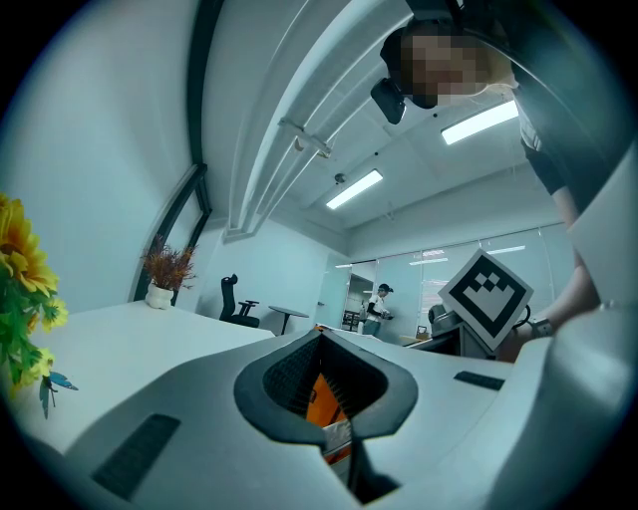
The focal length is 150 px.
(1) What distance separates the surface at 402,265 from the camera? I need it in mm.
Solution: Approx. 3094 mm.
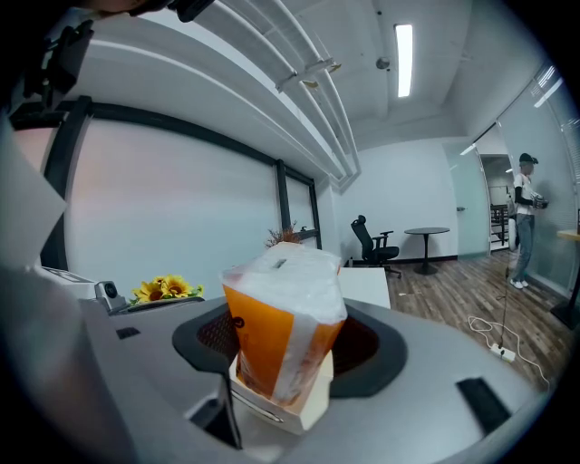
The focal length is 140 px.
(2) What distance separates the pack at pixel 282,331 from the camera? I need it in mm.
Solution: Approx. 73 mm.
